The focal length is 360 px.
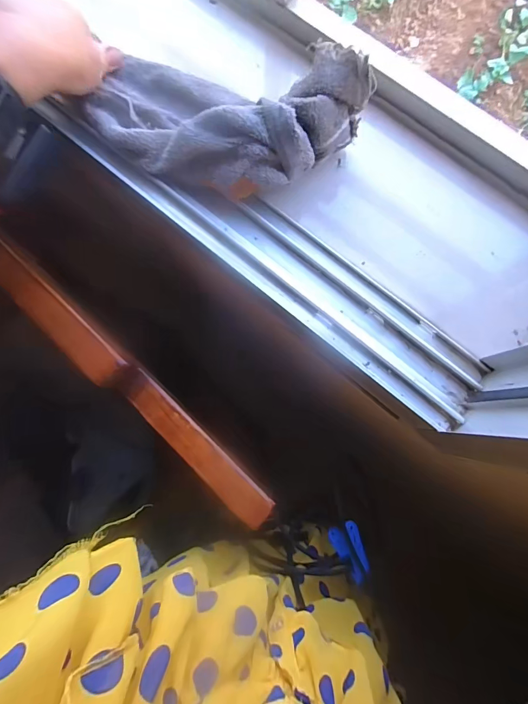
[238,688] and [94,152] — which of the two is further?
[94,152]

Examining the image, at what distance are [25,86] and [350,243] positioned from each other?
0.45 meters

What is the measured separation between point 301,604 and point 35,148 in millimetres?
456

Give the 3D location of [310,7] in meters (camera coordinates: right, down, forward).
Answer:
(0.049, -0.353, 0.373)

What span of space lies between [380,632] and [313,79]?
0.67 m

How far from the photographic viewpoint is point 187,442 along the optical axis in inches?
12.77

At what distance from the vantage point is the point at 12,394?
52.5cm

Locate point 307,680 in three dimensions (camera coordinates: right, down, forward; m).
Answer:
(0.030, 0.225, 0.243)

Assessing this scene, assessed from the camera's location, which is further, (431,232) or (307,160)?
(431,232)

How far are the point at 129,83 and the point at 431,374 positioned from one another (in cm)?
40.8

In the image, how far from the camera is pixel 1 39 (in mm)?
241

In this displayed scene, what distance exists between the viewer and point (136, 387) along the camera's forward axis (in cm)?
33.7

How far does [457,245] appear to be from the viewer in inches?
19.01

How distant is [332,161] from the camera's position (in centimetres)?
35.7

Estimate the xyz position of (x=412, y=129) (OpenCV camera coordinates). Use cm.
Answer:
(15.8, -23.5, 38.2)

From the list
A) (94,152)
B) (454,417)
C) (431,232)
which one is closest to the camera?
(454,417)

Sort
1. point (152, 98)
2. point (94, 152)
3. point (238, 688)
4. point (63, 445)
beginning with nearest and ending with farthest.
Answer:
point (238, 688), point (94, 152), point (152, 98), point (63, 445)

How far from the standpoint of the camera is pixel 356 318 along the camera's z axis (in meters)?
0.32

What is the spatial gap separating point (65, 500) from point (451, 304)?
27.22 inches

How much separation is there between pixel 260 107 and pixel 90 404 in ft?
1.79

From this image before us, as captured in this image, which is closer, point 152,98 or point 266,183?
point 266,183

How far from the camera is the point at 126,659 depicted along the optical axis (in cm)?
15.6

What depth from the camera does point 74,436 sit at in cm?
61.4
